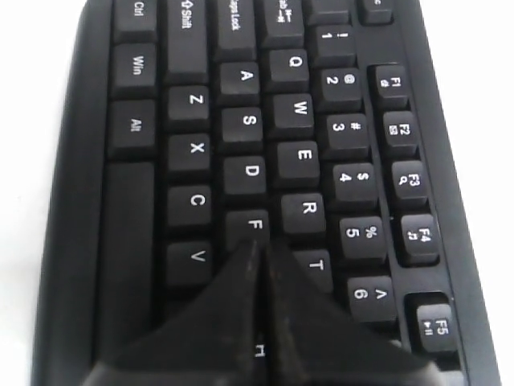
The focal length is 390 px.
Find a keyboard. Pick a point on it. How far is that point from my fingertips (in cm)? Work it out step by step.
Where the fingertips would meet: pixel (261, 287), depth ≈ 12.0 cm
Keyboard: pixel (226, 122), depth ≈ 14.3 cm
Forward = object depth - fingertip depth = 14.3 - 12.0 = 2.3 cm
Right of the fingertips ≈ -1.3 cm
Down from the fingertips ≈ -5.3 cm
Total distance = √(forward² + right² + down²) = √(2.3² + (-1.3)² + (-5.3)²) = 5.9 cm
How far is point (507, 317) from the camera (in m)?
0.15
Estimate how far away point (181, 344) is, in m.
0.06
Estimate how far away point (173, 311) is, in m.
0.12
